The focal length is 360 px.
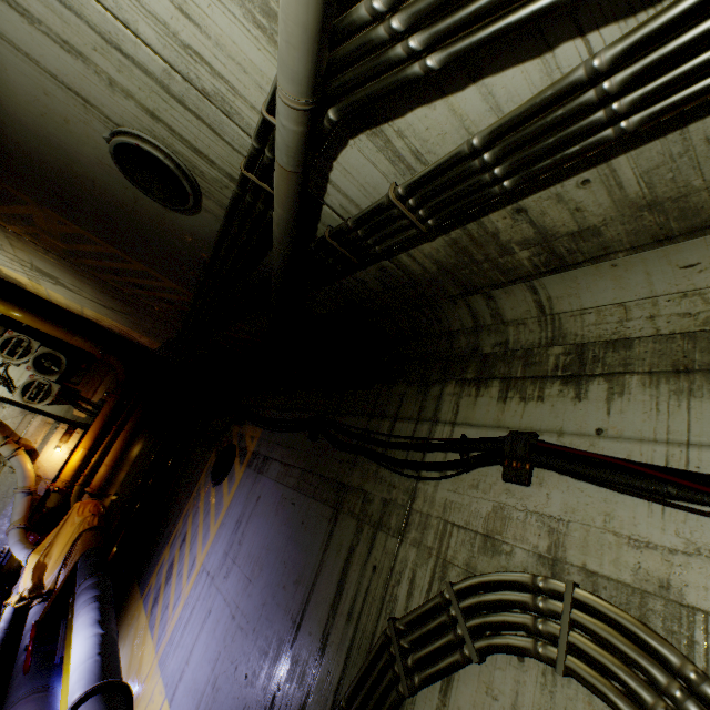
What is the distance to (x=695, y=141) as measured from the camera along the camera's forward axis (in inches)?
67.6

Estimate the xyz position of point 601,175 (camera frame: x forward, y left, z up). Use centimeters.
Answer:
(201, -140, 101)

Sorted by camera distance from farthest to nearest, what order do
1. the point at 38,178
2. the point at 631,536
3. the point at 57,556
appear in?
the point at 57,556
the point at 38,178
the point at 631,536

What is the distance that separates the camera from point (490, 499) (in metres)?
2.72

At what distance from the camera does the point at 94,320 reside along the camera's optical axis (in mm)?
11078

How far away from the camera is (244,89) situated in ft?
7.51

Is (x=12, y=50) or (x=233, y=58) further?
(x=12, y=50)

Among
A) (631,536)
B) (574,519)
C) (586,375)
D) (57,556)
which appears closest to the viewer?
(631,536)

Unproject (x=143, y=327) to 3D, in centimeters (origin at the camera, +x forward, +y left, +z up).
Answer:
(966, 575, 74)

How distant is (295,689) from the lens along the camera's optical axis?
10.5 feet

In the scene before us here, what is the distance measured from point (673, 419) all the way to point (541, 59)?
2.10m

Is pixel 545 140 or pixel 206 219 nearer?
pixel 545 140

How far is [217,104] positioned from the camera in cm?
246

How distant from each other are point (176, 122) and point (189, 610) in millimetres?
6279

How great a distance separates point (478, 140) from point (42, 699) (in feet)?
29.8

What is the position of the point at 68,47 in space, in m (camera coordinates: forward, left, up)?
(2.46, 1.99, 2.14)

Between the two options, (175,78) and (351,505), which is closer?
(175,78)

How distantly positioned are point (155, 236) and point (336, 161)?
3.18 meters

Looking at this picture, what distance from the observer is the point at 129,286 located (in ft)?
22.5

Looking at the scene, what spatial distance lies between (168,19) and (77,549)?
946cm

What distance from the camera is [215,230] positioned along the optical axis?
3934 mm

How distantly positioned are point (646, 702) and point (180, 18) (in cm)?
425

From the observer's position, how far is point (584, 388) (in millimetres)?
2605
